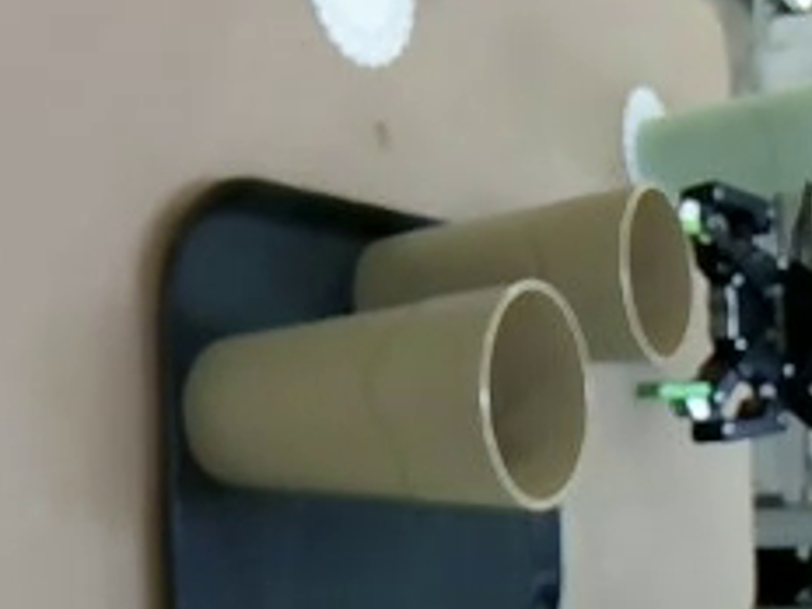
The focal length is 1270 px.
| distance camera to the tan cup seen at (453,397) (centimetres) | 45.3 |
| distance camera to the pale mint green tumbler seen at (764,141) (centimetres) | 90.6 |
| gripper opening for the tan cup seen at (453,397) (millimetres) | 70 |
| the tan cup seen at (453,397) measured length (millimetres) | 169 |
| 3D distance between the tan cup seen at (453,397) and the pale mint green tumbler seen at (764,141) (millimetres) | 532 |
